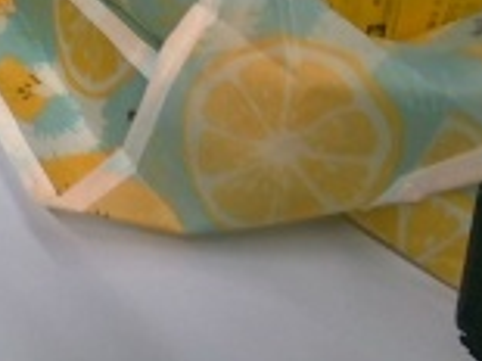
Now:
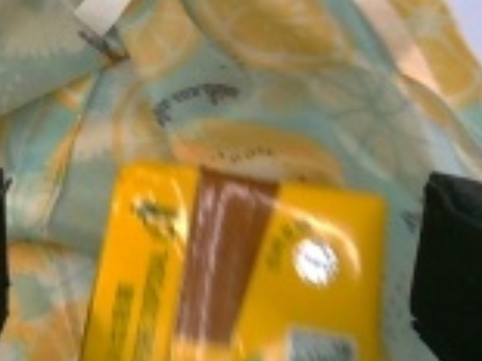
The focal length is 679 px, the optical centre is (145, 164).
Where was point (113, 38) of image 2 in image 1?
out of view
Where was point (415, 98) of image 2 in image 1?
out of view
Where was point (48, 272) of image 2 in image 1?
out of view
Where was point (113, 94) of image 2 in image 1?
out of view
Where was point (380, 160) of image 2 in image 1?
out of view
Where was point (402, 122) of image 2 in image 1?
out of view
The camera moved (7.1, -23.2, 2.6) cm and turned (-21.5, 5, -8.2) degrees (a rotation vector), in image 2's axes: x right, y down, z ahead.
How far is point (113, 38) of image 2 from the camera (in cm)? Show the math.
Match in image 1: out of view, so can't triangulate
Depth ~ 19.4 cm
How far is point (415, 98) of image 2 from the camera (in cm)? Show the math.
Match in image 1: out of view, so can't triangulate
Depth ~ 18.2 cm
